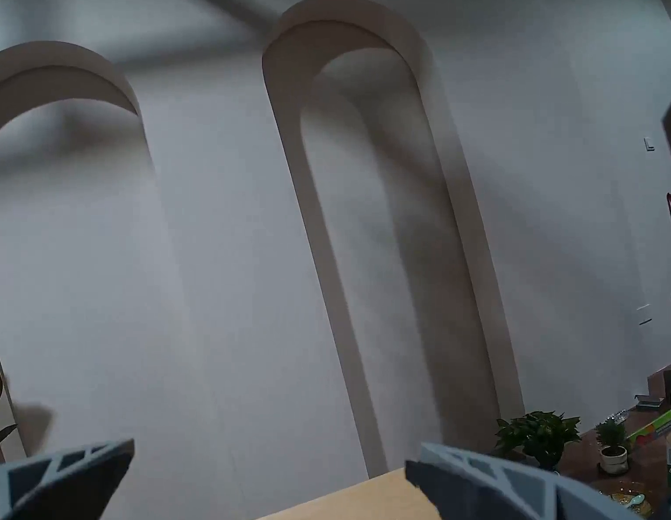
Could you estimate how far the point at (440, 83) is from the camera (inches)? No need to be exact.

It's 79 in away.

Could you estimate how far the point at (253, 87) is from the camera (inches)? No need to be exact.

It's 67 in away.

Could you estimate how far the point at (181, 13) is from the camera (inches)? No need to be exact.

It's 66 in away.

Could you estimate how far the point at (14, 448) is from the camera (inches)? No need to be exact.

It's 51 in away.

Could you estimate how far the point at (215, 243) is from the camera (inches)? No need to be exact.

It's 62 in away.

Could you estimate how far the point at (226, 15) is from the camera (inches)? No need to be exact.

It's 68 in away.

